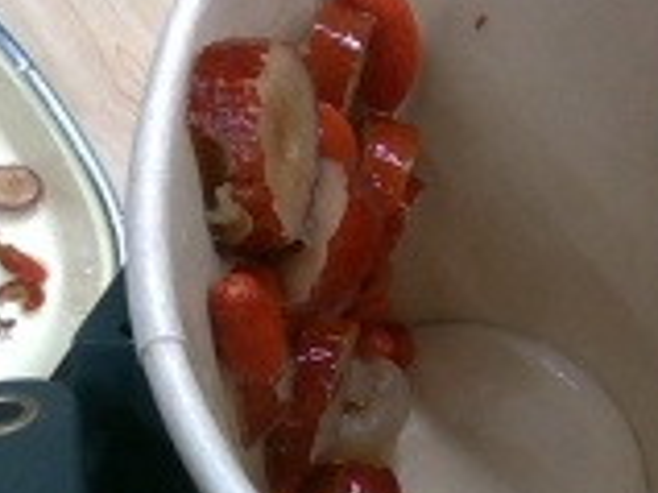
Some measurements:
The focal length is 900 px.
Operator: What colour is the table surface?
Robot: The table surface is a light beige.
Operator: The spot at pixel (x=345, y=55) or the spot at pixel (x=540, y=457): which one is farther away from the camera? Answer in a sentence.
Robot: Looking at the spot at pixel (x=345, y=55) and the spot at pixel (x=540, y=457), the one further back is the spot at pixel (x=540, y=457).
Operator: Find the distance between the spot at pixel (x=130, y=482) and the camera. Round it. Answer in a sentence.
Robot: Looking through the camera, the spot at pixel (x=130, y=482) is about 8 centimetres away.
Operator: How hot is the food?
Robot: I can't tell the food's temperature from a photo.
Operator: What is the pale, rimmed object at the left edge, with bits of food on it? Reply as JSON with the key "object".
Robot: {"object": "plate"}
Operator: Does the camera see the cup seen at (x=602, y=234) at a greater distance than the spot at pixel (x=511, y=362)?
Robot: No.
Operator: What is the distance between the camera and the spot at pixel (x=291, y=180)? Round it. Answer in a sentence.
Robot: The camera's distance to the spot at pixel (x=291, y=180) comes out to 9 centimetres.
